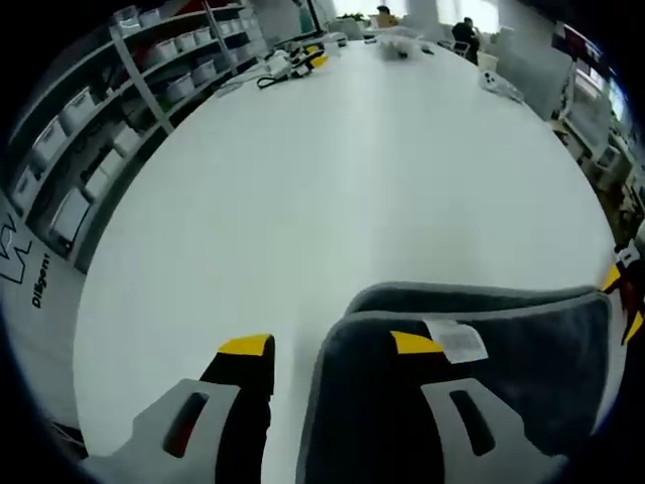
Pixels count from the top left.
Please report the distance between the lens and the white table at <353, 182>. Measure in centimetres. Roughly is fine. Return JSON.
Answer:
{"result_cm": 23}
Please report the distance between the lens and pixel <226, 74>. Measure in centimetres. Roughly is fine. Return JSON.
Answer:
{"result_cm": 228}
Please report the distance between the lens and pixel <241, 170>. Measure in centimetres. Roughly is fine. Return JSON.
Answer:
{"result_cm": 30}
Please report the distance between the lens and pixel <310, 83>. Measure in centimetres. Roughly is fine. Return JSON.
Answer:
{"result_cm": 46}
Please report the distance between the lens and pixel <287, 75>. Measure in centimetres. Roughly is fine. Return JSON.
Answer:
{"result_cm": 52}
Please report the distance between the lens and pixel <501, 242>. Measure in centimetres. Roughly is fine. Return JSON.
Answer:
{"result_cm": 16}
